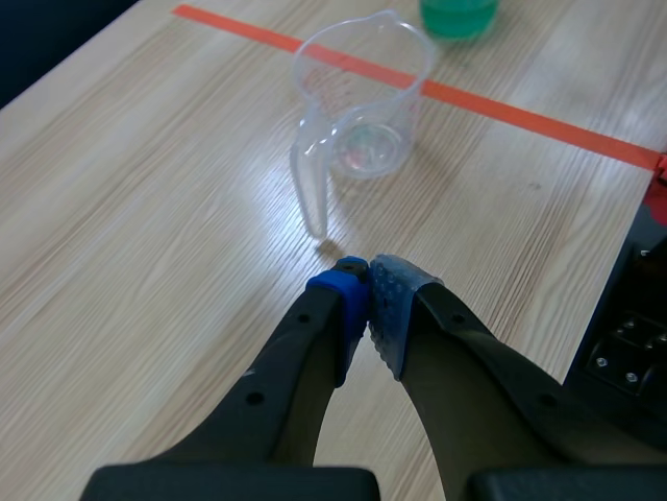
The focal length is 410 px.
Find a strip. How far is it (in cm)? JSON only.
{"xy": [626, 151], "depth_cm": 30.9}
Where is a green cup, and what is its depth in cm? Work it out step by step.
Pixel: (448, 18)
Opposite edges: (423, 19), (492, 19)
Size in pixels = 492 - 423 = 69 px
Real size: about 6.4 cm
Depth = focal length * real size / size in pixels = 410 * 6.4 / 69 = 38.0 cm
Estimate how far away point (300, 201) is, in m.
0.275
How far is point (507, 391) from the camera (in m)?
0.061
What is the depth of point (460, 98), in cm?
35.6
